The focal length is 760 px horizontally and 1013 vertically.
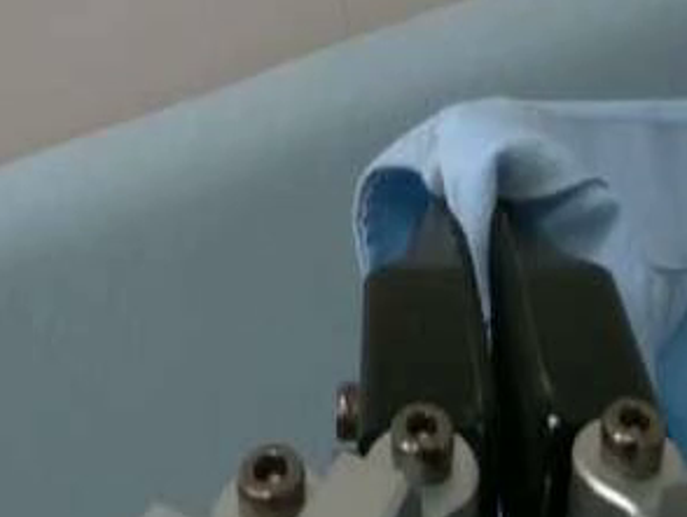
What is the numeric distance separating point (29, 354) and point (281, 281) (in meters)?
0.178

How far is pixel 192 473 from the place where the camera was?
1.884 ft

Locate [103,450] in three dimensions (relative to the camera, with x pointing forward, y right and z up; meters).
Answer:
(0.564, -0.172, -0.104)

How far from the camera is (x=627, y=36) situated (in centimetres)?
54.3

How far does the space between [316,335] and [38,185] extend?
0.699 ft

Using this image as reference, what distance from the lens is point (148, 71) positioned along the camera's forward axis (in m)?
0.640

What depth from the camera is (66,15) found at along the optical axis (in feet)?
2.038

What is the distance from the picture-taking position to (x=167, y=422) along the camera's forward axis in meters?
0.563

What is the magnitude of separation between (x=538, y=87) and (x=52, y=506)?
421 mm

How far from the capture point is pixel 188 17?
632mm

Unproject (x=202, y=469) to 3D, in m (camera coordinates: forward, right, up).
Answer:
(0.574, -0.103, -0.117)

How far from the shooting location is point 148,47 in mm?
635

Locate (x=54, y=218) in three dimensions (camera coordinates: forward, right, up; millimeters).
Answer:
(541, -198, 21)

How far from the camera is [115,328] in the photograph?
0.545 metres

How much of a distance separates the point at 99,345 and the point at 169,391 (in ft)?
0.178

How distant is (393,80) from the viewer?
1.778ft
